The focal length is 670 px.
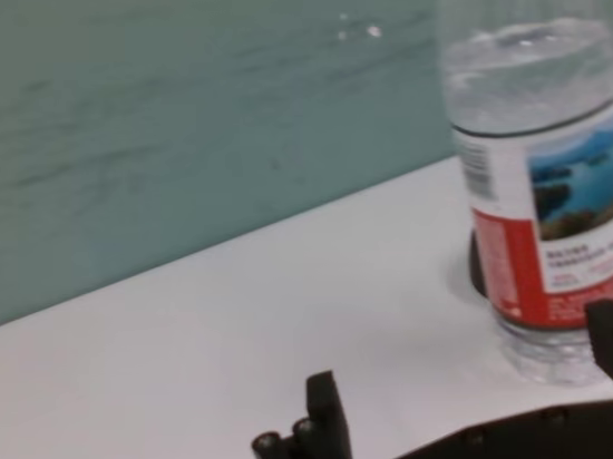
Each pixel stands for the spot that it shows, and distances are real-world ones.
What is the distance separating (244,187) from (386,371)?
24.3cm

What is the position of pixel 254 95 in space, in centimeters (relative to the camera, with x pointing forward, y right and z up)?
(52.2, -4.0, 10.4)

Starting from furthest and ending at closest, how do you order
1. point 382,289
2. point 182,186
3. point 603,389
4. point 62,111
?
point 182,186 → point 62,111 → point 382,289 → point 603,389

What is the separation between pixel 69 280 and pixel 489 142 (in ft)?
1.28

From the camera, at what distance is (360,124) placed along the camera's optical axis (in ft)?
1.81

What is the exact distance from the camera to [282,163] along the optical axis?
1.795ft

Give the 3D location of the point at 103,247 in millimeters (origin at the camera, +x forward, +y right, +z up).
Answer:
(534, -161, -15)

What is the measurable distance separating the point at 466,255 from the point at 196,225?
0.742ft

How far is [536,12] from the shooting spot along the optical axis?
0.24 m

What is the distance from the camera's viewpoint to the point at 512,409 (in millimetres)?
301

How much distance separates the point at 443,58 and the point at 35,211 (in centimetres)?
36.0

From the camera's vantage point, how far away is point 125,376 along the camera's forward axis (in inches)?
16.47

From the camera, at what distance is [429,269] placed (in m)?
0.43

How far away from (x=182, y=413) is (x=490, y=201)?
8.11 inches

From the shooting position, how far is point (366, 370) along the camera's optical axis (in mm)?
355

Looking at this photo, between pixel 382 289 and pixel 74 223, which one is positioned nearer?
pixel 382 289

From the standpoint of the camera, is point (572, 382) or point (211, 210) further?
point (211, 210)

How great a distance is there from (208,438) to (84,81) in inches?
11.04

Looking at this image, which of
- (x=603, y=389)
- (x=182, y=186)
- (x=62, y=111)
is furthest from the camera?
(x=182, y=186)

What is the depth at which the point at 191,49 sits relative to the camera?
49.9 centimetres

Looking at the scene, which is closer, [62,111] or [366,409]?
[366,409]

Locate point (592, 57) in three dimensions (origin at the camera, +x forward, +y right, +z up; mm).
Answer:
(239, 101, 61)

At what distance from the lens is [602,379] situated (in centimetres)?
29.4
